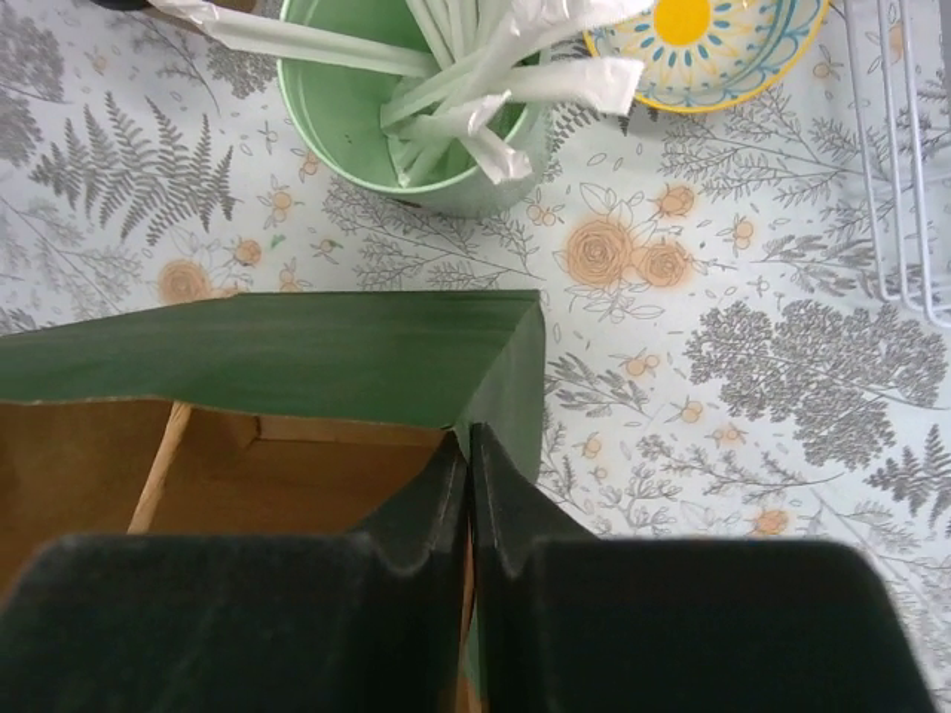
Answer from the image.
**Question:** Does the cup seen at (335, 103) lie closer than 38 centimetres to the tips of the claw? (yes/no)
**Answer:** yes

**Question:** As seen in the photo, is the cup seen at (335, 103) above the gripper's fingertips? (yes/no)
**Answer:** yes

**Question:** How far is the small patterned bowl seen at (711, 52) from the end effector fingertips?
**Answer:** 30.1 centimetres

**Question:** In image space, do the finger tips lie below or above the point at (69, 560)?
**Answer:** above

